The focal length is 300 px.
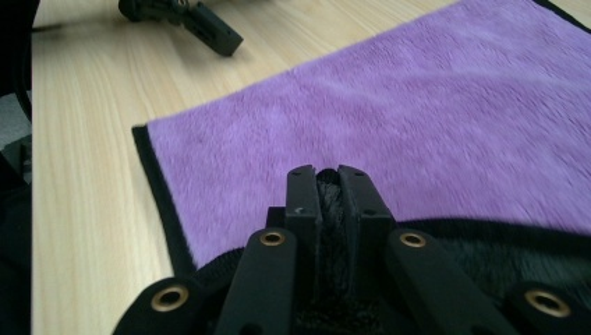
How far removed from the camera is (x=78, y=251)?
0.16 metres

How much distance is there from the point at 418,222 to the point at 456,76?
0.368 ft

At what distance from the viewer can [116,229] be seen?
16.4 centimetres

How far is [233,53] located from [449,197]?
0.19m

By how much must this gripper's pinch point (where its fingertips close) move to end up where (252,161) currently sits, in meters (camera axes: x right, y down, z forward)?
(-0.031, -0.012, 0.052)

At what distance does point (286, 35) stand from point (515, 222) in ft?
0.69

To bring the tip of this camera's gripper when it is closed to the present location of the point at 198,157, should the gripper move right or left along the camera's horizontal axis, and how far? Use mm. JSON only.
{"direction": "left", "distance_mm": 61}

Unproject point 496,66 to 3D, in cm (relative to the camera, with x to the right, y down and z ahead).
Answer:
(12.6, -6.3, 18.7)

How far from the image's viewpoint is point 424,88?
7.20 inches

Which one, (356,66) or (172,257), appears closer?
(172,257)

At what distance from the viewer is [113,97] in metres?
0.23

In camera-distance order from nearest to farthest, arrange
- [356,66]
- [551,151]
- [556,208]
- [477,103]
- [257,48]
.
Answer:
1. [556,208]
2. [551,151]
3. [477,103]
4. [356,66]
5. [257,48]

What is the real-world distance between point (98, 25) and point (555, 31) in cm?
38.3

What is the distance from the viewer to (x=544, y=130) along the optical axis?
151mm

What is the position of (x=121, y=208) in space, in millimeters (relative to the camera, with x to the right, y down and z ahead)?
(-98, 23, 171)

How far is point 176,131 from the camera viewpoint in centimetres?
17.4

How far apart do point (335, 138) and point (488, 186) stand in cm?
7.7

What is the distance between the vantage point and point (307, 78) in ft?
0.63

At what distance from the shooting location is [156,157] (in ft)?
0.55

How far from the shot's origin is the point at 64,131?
21.3 cm

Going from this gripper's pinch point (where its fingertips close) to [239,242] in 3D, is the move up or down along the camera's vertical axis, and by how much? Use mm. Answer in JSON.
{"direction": "down", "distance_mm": 22}

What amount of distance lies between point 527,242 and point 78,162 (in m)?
0.24

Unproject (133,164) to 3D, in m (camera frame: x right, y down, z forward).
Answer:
(-0.101, -0.003, 0.189)

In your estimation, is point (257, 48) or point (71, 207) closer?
point (71, 207)

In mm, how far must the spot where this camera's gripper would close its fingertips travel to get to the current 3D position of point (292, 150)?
59

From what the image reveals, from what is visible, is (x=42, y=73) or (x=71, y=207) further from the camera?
(x=42, y=73)

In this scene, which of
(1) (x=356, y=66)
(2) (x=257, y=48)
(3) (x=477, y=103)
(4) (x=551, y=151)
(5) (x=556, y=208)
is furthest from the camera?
(2) (x=257, y=48)
